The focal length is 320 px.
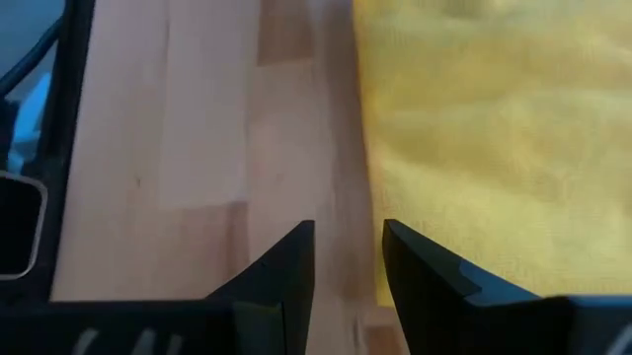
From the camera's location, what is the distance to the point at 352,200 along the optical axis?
0.133 metres

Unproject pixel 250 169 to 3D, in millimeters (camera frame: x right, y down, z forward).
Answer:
(-31, -4, 144)

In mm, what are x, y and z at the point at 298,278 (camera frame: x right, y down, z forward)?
(-5, 22, 70)

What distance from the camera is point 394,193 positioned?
0.411 feet

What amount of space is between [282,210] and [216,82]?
7.6 cm

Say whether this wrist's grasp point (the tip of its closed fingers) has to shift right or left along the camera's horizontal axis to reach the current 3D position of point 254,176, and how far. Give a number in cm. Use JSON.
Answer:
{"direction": "left", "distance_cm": 4.0}

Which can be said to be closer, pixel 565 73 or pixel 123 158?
pixel 565 73

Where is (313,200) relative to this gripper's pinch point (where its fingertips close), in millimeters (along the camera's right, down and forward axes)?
(-13, -9, 26)

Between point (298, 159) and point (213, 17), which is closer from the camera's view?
point (298, 159)

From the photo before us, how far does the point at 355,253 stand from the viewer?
4.96 inches

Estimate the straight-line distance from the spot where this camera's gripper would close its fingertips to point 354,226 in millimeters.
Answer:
20

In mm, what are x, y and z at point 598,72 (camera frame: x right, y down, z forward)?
(116, -44, 132)

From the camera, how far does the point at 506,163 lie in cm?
12.4

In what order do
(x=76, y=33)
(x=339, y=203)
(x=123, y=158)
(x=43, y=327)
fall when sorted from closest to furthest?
(x=43, y=327)
(x=339, y=203)
(x=123, y=158)
(x=76, y=33)

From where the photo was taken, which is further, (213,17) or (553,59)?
(213,17)

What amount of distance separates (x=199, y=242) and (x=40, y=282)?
0.237 ft

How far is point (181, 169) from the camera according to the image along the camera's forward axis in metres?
0.149

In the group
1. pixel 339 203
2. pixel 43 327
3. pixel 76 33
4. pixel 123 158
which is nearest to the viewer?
pixel 43 327

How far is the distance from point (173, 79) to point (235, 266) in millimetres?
103

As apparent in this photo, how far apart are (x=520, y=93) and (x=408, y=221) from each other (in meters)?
0.073

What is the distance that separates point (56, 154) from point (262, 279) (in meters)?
0.155

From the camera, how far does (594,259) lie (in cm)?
11.1

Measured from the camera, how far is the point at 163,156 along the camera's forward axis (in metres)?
0.153

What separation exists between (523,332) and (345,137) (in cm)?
10.8

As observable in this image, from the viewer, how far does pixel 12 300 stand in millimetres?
132

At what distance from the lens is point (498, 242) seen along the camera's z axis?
4.55 inches

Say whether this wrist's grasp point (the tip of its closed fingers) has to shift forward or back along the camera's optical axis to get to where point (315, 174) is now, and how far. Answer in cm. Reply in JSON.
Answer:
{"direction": "forward", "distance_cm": 2.9}
